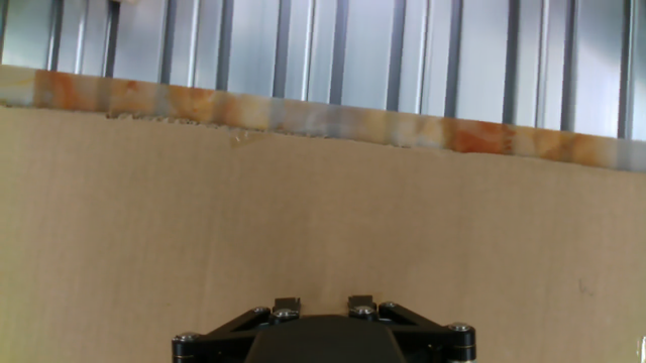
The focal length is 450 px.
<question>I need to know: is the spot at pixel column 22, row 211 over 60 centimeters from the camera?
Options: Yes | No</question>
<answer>No</answer>
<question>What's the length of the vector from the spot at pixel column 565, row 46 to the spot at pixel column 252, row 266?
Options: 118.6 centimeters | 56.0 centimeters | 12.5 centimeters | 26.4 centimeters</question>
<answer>26.4 centimeters</answer>
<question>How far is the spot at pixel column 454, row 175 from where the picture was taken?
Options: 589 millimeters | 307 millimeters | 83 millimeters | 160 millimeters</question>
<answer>307 millimeters</answer>
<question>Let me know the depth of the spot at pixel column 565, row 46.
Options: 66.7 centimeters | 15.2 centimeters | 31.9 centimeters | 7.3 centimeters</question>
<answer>31.9 centimeters</answer>
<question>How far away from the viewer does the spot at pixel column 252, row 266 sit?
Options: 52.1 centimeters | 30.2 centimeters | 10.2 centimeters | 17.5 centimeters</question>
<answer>30.2 centimeters</answer>
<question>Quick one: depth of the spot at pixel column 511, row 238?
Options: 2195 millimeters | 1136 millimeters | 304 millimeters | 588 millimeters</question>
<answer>304 millimeters</answer>
